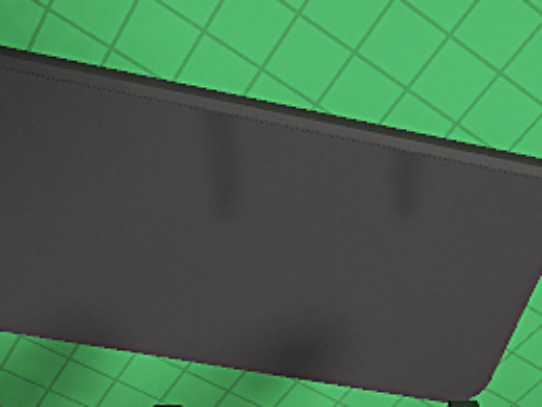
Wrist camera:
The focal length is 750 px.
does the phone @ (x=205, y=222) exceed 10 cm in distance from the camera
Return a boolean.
True

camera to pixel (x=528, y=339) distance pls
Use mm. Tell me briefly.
In this image, the depth of pixel (x=528, y=339) is roughly 195 mm.

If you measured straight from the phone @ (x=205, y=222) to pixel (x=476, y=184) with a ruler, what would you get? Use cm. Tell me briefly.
The 3D distance between the phone @ (x=205, y=222) and pixel (x=476, y=184) comes to 6.1 cm.

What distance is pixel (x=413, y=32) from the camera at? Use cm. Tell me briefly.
From the viewpoint of this photo, pixel (x=413, y=32) is 15.7 cm away.

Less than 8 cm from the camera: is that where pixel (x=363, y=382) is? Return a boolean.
False

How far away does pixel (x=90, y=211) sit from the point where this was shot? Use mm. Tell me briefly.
Pixel (x=90, y=211) has a depth from the camera of 172 mm.

